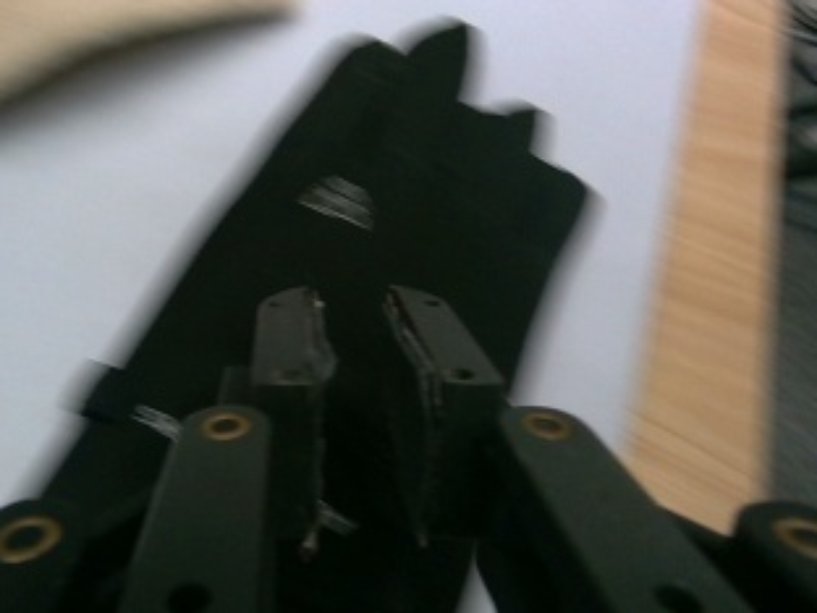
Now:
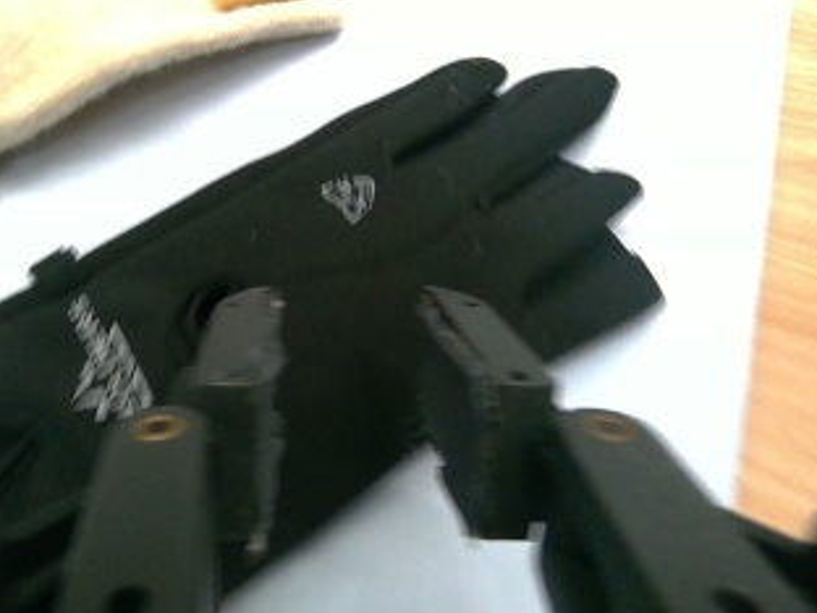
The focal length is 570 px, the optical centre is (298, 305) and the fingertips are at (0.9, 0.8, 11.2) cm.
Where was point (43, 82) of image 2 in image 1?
out of view
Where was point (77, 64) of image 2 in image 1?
[32, 32]
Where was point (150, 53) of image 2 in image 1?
[106, 25]
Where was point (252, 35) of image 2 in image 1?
[207, 13]
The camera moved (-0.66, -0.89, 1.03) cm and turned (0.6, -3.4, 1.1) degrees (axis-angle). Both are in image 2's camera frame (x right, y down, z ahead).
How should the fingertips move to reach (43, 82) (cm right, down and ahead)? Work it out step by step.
Same point in image 1: out of view, so can't triangulate
Estimated depth ≈ 16.6 cm
Right of the camera = (x − centre x) × depth ÷ focal length = (43 − 298) × 16.6 ÷ 570 = -7.4 cm
Down from the camera = (y − centre y) × depth ÷ focal length = (82 − 305) × 16.6 ÷ 570 = -6.5 cm
From the fingertips = (right, down, depth) − fingertips = (-7.4, -6.5, 16.6) − (0.9, 0.8, 11.2) = (-8.3, -7.3, 5.4) cm
If I closed now, would that point be between the fingertips? no
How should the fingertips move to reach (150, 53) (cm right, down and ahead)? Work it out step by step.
Same point in image 1: (106, 25)
Lens distortion: small, but the shift is too small to rely on once the turn is undone
Estimated depth ≈ 17.3 cm
Right of the camera = (x − centre x) × depth ÷ focal length = (150 − 298) × 17.3 ÷ 570 = -4.5 cm
Down from the camera = (y − centre y) × depth ÷ focal length = (53 − 305) × 17.3 ÷ 570 = -7.6 cm
From the fingertips = (right, down, depth) − fingertips = (-4.5, -7.6, 17.3) − (0.9, 0.8, 11.2) = (-5.4, -8.4, 6.1) cm
If I closed now, would that point be between the fingertips? no
